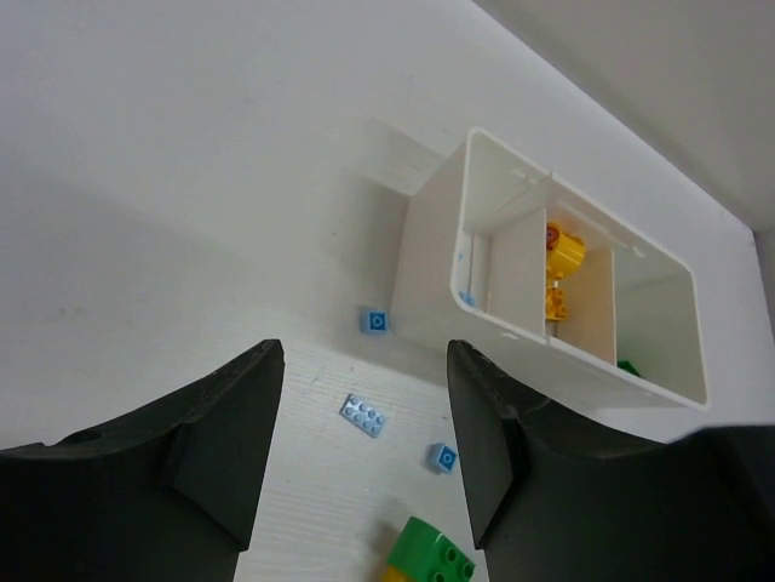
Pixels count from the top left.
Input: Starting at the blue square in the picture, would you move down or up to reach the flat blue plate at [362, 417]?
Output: down
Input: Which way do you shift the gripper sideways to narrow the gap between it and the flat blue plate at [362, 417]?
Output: left
